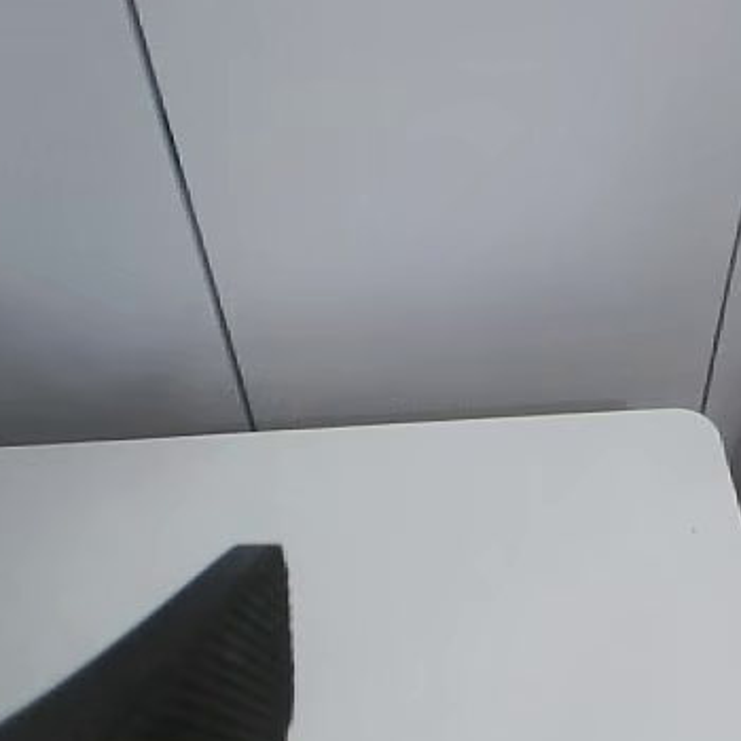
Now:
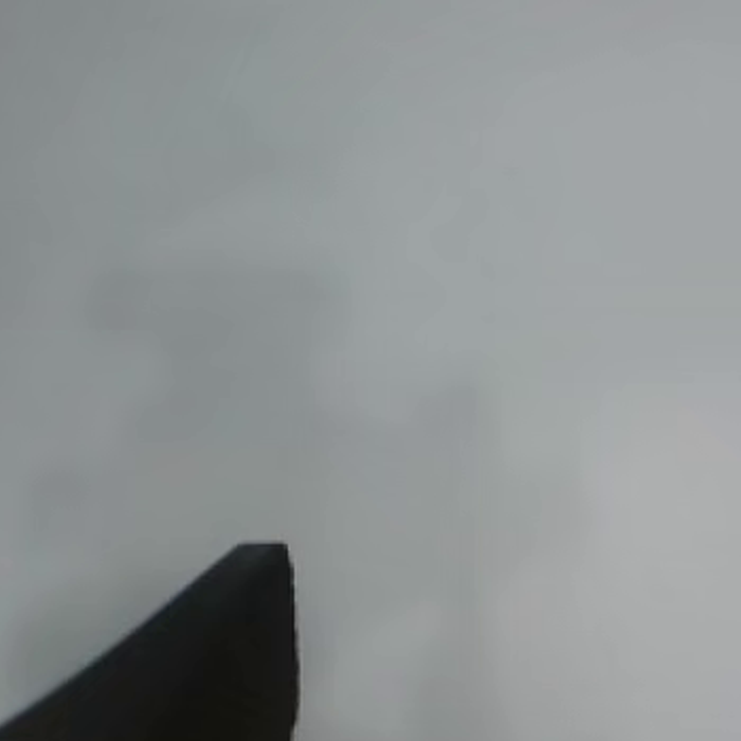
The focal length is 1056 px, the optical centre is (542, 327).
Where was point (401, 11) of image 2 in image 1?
hidden
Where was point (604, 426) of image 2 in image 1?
out of view
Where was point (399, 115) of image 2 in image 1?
hidden
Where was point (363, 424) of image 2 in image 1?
out of view
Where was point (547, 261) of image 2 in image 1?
out of view
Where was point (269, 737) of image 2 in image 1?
on the gripper
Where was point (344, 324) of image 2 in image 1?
out of view
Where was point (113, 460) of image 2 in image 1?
out of view
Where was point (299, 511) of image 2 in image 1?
out of view
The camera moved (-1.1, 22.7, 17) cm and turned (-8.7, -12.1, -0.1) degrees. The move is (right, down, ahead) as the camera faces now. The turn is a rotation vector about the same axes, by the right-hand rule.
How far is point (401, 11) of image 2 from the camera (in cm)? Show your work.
In image 1: hidden, so can't triangulate
Depth ≈ 53.4 cm
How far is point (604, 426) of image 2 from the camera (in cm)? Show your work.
In image 1: out of view, so can't triangulate
Depth ≈ 39.4 cm
